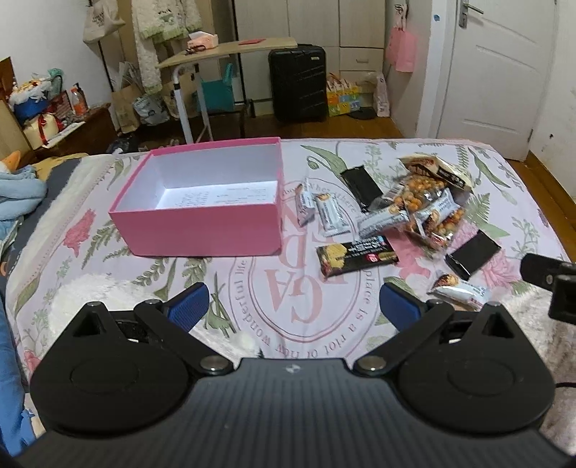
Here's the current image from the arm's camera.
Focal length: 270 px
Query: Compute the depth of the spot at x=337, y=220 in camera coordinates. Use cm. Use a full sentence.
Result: The camera sees the spot at x=337, y=220 at a depth of 46.3 centimeters.
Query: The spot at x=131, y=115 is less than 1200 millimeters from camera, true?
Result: Nope.
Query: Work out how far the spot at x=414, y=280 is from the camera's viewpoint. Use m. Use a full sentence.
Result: The z-distance from the camera to the spot at x=414, y=280 is 0.381 meters.
